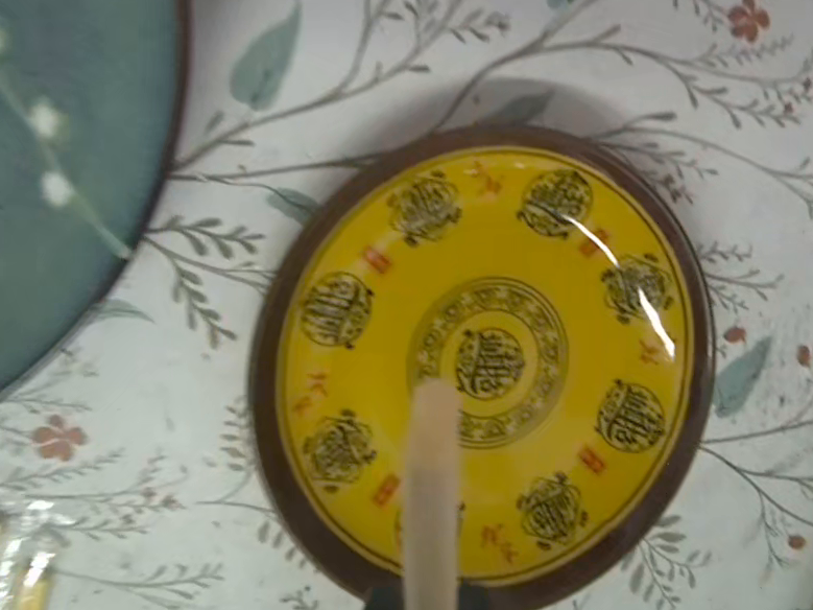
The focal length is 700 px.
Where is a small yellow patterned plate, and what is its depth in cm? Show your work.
Position in the image: (565, 268)
Opposite edges: (256, 335), (709, 399)
Size in pixels = sqrt((709 - 256)^2 + (399 - 335)^2) = 457 px
Actual size: about 15.6 cm
Distance from the camera = focal length * actual size / size in pixels = 700 * 15.6 / 457 = 23.9 cm
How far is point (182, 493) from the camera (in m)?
0.226
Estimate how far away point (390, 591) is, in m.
0.093
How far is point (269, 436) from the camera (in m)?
0.215
